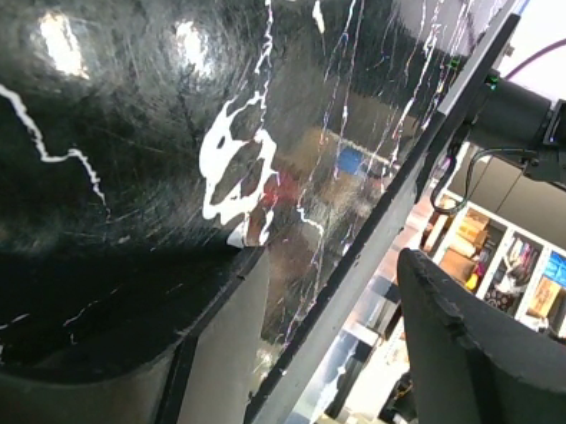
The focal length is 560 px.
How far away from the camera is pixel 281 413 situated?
365 millimetres

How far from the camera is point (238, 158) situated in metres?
0.11

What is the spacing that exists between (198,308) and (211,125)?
3.2cm

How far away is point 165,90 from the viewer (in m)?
0.08

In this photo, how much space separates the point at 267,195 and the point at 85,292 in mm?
62

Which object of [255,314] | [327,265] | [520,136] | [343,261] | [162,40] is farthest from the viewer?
[520,136]

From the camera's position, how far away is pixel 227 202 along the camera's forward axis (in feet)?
0.40

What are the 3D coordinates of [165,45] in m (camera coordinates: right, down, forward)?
(-0.015, -0.022, 0.074)

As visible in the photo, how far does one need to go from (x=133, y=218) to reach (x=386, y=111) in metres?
0.15

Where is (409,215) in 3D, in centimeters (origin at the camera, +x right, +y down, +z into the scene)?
(11.7, 0.3, 51.0)

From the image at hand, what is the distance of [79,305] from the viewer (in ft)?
0.29

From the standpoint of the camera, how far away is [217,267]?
0.13m

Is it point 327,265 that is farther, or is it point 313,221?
point 327,265

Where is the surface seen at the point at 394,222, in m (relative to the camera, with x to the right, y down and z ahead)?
(0.086, 0.008, 0.422)

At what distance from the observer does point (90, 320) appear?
0.09 meters

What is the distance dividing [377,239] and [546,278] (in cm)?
370.2

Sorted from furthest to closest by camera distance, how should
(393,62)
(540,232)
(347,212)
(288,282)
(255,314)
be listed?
1. (540,232)
2. (347,212)
3. (288,282)
4. (393,62)
5. (255,314)

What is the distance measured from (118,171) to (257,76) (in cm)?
3.5

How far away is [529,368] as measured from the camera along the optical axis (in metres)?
0.07

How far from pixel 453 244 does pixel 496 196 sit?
44.6 cm

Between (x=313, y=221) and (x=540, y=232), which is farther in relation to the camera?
(x=540, y=232)

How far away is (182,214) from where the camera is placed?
104mm

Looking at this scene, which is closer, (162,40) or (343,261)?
(162,40)
